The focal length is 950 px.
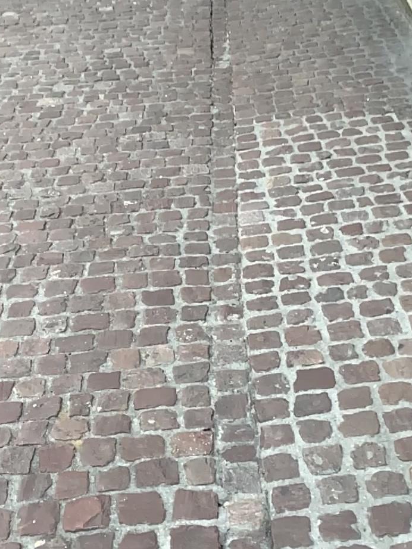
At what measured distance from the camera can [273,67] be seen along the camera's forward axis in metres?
4.88

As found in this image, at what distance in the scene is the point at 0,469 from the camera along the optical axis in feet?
7.61

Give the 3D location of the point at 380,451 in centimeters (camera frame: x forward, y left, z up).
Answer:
(225, -41, -42)

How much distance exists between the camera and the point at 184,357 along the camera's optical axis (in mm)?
2695

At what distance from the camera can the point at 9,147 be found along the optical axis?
4.27 meters

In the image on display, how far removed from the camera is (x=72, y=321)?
2.91 m

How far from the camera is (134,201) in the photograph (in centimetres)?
365

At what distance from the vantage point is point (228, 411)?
2.47m

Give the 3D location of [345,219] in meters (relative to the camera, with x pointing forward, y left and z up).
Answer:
(3.33, -0.49, 0.19)

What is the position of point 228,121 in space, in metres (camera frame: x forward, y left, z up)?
(4.32, -0.10, 0.70)

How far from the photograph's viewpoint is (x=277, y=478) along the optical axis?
7.31 ft

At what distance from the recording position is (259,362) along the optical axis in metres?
2.64
